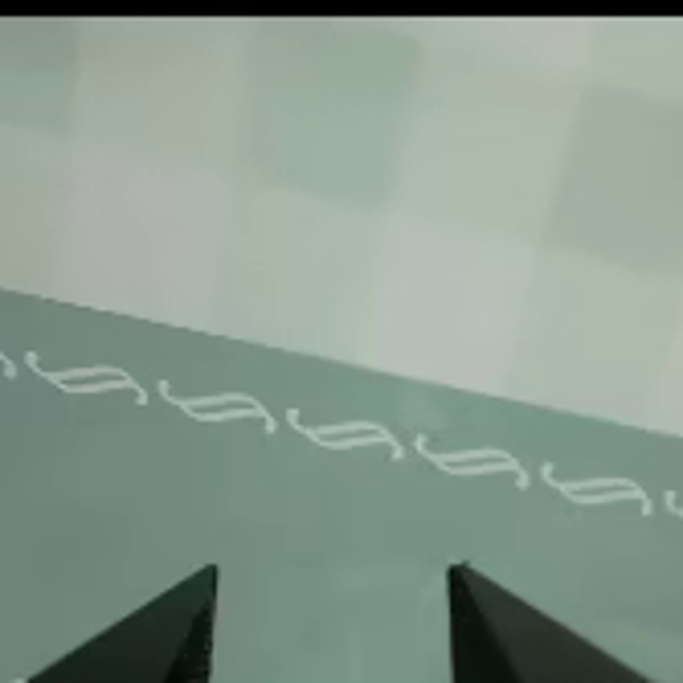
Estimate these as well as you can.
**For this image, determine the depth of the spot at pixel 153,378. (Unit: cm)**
24.7 centimetres

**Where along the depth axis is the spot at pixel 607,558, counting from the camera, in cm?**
25.8 centimetres

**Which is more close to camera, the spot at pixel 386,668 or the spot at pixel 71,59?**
The spot at pixel 71,59

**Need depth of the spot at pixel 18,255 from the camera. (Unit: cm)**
23.9 centimetres

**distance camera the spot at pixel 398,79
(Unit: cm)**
23.2 centimetres

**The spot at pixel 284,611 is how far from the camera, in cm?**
26.2 centimetres

